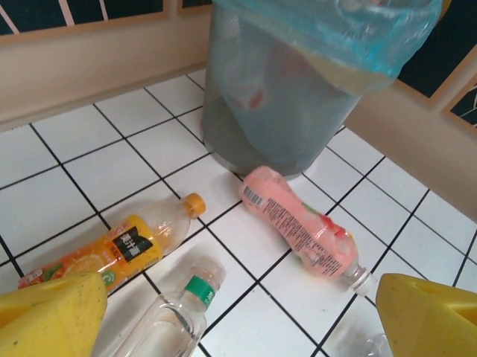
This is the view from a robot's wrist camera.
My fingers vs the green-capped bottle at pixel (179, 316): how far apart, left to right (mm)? 65 millimeters to the left
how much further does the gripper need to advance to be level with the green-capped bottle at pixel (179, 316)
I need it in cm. 15.4 centimeters
